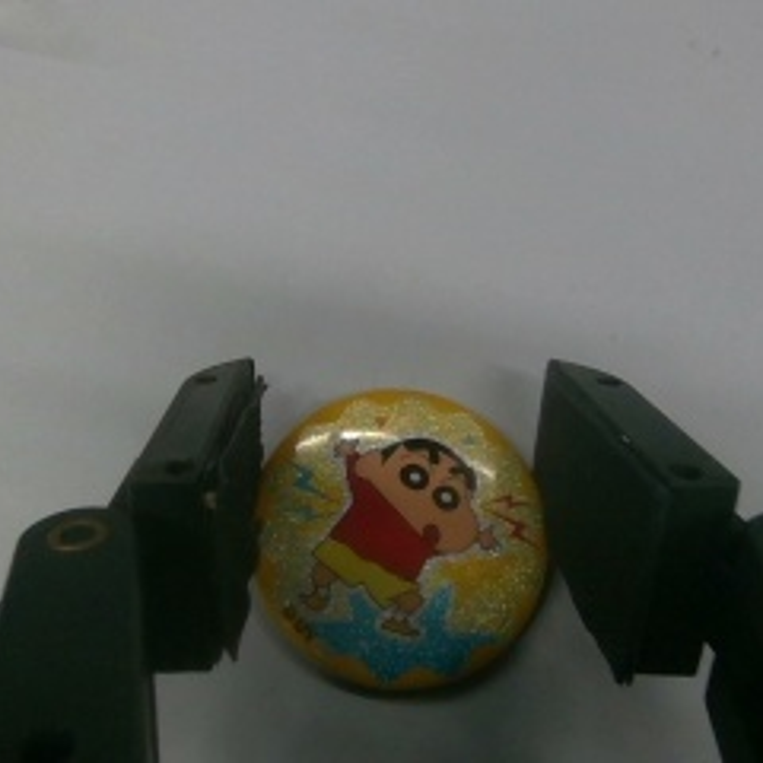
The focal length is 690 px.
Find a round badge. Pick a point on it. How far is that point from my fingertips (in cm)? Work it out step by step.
Where the fingertips would meet: pixel (384, 421), depth: about 11.2 cm
Round badge: pixel (398, 507), depth: about 8.7 cm
Ahead = object depth - fingertip depth = 8.7 - 11.2 = -2.5 cm
Right of the fingertips: about 0.0 cm
Down from the fingertips: about 0.9 cm
Total distance = sqrt(ahead^2 + right^2 + down^2) = sqrt((-2.5)^2 + 0.0^2 + 0.9^2) = 2.7 cm
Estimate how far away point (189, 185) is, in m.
0.138
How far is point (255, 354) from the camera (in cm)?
12.2
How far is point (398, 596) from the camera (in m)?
0.084
